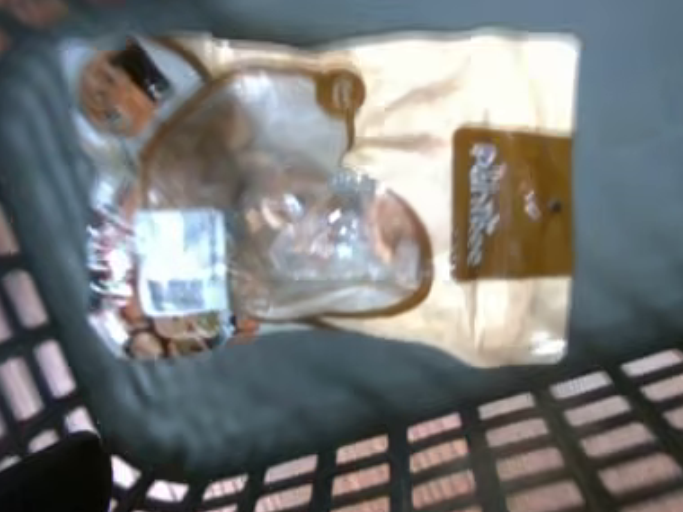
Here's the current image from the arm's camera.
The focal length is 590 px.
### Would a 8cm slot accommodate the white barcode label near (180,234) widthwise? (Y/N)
Y.

